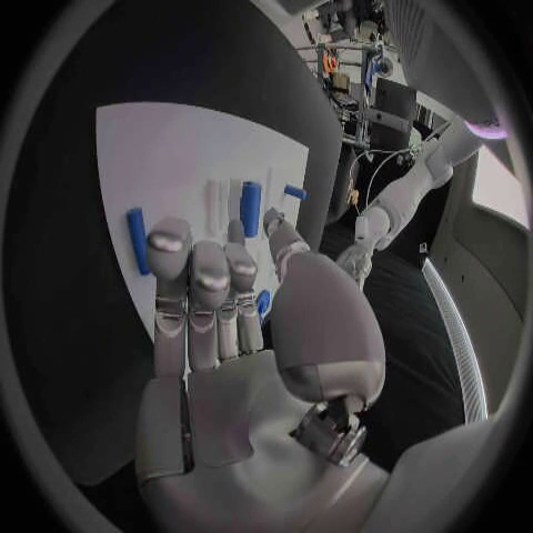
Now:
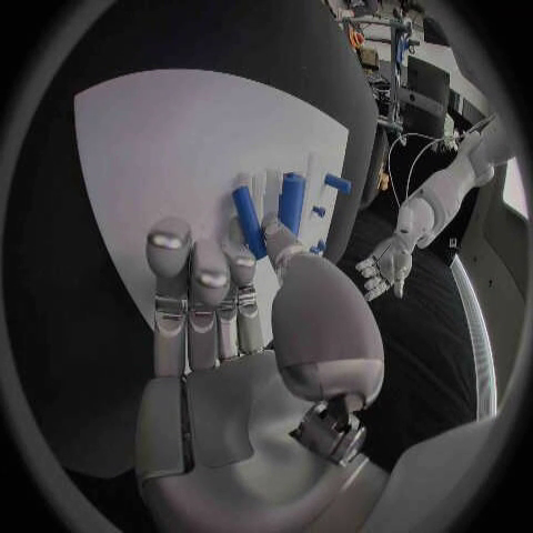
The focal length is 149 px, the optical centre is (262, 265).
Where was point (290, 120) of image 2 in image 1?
[251, 141]
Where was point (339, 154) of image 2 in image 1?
[299, 169]
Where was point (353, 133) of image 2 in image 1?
[313, 151]
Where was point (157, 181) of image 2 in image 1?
[150, 181]
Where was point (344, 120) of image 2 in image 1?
[304, 140]
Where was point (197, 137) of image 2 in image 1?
[180, 152]
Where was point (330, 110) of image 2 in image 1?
[289, 132]
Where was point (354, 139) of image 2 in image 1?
[315, 156]
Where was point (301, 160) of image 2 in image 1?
[262, 173]
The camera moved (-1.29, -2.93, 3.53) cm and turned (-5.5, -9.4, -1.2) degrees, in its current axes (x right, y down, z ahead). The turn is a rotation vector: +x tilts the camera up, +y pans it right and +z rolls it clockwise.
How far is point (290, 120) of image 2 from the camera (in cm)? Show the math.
Match in image 1: (251, 141)
Lens distortion: too large to triangulate
Estimated depth ≈ 13.0 cm
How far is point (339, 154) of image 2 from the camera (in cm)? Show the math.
Match in image 1: (299, 169)
Lens distortion: too large to triangulate
Estimated depth ≈ 23.7 cm
